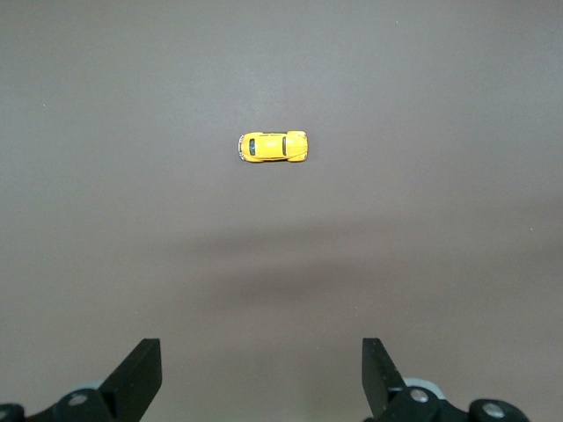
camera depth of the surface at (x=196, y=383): 63 centimeters
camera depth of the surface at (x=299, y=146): 54 centimeters
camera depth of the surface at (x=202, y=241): 58 centimeters
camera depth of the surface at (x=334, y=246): 59 centimeters
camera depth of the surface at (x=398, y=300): 61 centimeters
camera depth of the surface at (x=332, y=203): 58 centimeters
